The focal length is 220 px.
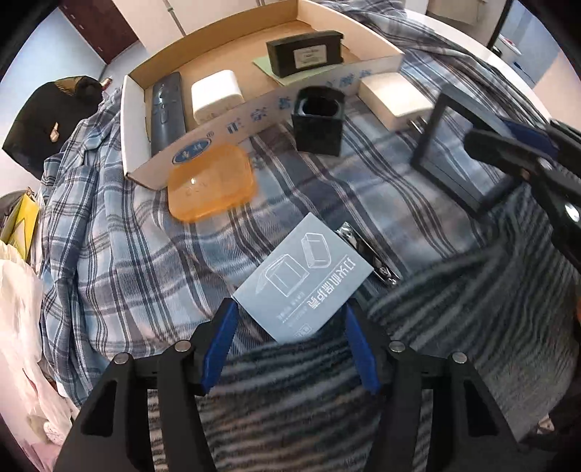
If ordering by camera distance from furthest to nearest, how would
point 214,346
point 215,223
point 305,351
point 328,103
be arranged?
point 215,223 > point 328,103 > point 305,351 > point 214,346

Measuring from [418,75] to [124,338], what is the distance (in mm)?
385

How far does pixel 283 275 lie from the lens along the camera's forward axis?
0.378 feet

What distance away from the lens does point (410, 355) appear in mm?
66

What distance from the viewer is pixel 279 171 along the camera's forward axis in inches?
5.84

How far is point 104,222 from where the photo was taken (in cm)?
16.3

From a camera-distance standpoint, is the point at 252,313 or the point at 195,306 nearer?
the point at 252,313

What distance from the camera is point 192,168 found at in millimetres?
140

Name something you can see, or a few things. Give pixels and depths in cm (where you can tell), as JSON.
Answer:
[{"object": "black square cup", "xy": [320, 120], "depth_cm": 11.8}, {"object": "black block", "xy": [305, 52]}, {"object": "dark remote", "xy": [167, 108], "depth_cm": 16.0}, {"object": "orange translucent case", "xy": [210, 181], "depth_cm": 13.6}, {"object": "white charger", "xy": [215, 94], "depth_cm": 13.9}, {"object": "white plug adapter", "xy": [393, 97], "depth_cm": 13.0}]

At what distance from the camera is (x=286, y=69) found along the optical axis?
5.87 inches

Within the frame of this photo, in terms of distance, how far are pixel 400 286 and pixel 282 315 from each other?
2.48 inches

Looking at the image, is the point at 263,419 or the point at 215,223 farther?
the point at 215,223

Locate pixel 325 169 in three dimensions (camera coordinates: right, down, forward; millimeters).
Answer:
(24, -52, 146)

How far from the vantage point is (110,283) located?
0.15 metres

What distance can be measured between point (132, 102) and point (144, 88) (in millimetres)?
63

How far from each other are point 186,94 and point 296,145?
146 millimetres

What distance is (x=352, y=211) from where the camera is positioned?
0.449 feet

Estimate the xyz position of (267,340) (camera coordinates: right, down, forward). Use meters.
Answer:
(-0.013, 0.056, 0.124)
